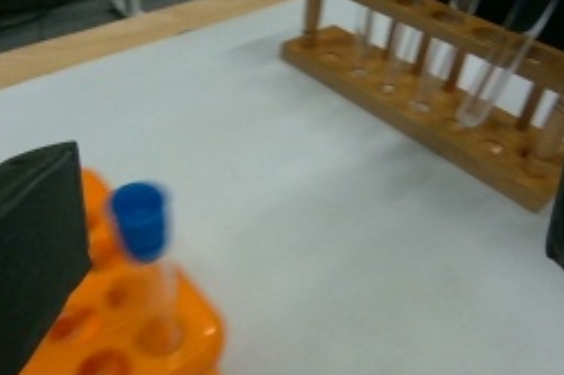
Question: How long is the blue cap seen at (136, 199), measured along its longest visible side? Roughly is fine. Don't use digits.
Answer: two centimetres

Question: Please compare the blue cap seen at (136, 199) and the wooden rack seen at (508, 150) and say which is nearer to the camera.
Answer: the blue cap

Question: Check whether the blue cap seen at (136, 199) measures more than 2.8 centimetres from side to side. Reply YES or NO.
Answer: NO

